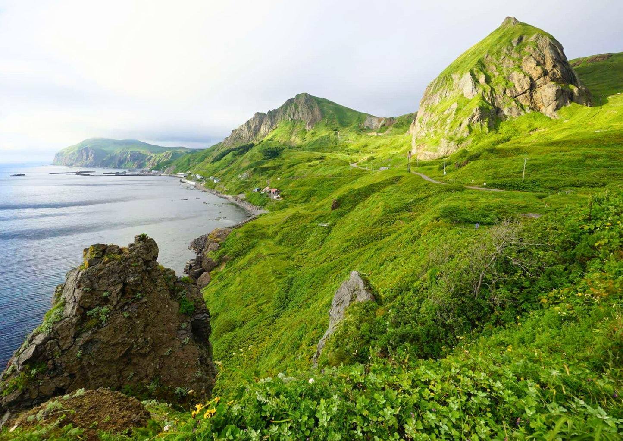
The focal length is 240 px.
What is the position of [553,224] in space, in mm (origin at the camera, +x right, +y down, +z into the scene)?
(12680, 192, 12812)

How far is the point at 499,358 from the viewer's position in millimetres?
6102

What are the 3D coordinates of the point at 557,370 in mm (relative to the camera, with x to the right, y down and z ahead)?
(4807, 2931, 4789)

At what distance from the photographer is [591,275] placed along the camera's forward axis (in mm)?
9367

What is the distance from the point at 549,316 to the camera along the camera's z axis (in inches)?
366

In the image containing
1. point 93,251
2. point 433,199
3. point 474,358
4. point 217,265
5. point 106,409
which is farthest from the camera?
point 217,265

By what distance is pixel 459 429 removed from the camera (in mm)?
4312

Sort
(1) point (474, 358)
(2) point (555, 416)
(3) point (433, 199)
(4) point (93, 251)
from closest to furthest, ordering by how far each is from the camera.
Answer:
(2) point (555, 416) → (1) point (474, 358) → (4) point (93, 251) → (3) point (433, 199)

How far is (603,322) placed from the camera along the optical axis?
22.4ft

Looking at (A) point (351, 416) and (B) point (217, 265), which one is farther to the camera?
(B) point (217, 265)

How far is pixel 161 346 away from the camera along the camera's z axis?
14.3 m

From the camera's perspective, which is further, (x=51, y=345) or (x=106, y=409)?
(x=51, y=345)

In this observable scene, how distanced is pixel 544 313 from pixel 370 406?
9.63m

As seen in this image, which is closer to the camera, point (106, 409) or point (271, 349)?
point (106, 409)

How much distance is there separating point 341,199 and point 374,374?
2643 inches

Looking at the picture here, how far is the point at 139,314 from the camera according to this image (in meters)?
14.5

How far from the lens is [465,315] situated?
1272 cm

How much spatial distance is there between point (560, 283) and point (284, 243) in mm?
53204

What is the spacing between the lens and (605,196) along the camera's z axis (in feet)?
36.5

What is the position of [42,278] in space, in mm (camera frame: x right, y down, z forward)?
(-63391, 13584, 57781)

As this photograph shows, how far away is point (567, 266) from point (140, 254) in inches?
936

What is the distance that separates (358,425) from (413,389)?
1.46 metres

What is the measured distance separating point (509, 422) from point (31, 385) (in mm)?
18280
